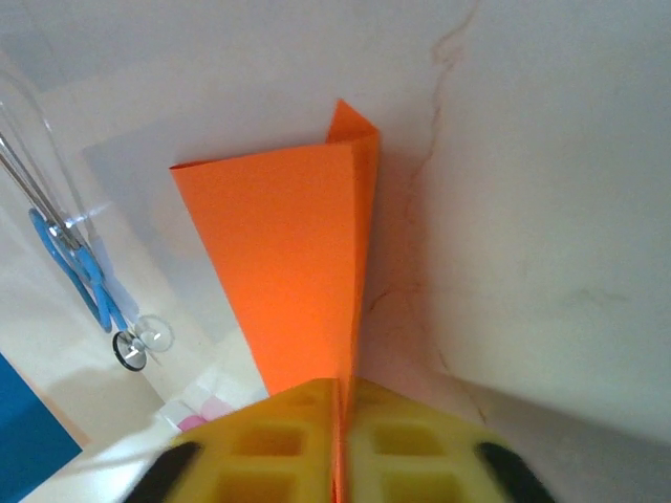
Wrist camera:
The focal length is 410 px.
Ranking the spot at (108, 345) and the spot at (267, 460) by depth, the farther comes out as the spot at (108, 345).
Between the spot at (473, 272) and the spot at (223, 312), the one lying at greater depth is the spot at (223, 312).
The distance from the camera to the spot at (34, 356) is 61 cm.
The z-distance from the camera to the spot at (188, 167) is 12 cm.
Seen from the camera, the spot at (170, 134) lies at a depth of 12 cm.
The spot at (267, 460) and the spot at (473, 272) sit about 4 cm from each other.
